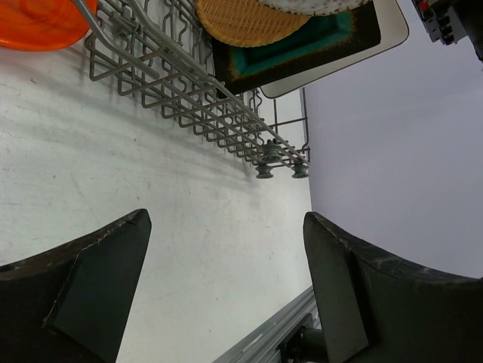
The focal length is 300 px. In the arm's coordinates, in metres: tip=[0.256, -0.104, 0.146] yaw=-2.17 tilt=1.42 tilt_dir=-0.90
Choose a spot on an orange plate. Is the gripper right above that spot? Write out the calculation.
Orange plate: pixel (38, 23)
Going straight down, the gripper lands at: (59, 237)
Offset right in the picture ≈ -0.058 m
Offset up in the picture ≈ 0.131 m
Picture right, in the arm's axes = (cos(yaw), sin(yaw)) = (cos(-2.17), sin(-2.17)) = (-0.564, -0.826)
Picture up, in the arm's axes = (-sin(yaw), cos(yaw)) = (0.826, -0.564)
Move = offset right × picture right + offset up × picture up = -0.058 × (-0.564, -0.826) + 0.131 × (0.826, -0.564) = (0.141, -0.026) m
Goal = tip + move = (0.256, -0.104) + (0.141, -0.026) = (0.397, -0.130) m
Distance to move = √(0.141² + (-0.026)²) = 0.143 m
Lined up (within 0.02 m)? 0.143 ≥ 0.02, so no
